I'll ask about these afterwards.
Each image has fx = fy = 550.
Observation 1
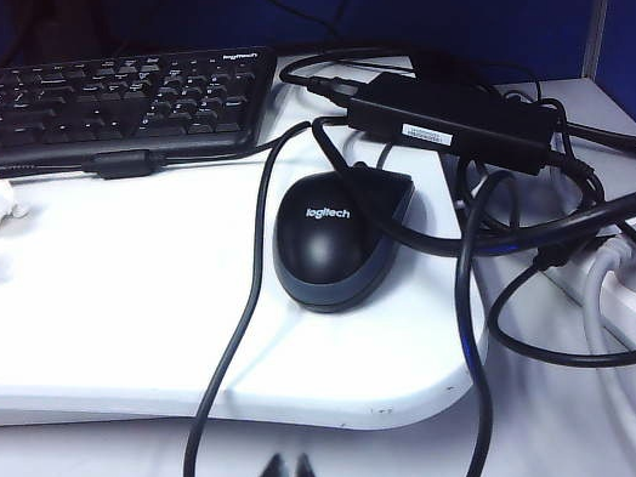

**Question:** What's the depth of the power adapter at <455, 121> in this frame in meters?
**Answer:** roughly 0.348 m

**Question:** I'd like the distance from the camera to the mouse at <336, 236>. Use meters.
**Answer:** roughly 0.234 m

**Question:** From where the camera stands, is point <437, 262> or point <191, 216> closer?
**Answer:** point <437, 262>

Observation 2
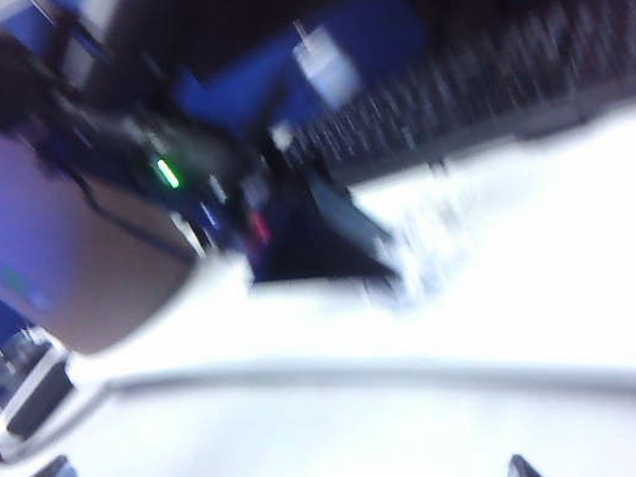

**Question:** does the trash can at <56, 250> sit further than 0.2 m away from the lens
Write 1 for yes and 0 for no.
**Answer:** 1

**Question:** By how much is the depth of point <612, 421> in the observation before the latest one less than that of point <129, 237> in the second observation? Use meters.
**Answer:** 0.293 m

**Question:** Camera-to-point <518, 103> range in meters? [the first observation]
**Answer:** roughly 0.377 m

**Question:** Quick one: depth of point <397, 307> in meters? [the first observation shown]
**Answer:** roughly 0.238 m

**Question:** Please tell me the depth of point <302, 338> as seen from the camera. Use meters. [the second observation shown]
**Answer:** roughly 0.377 m

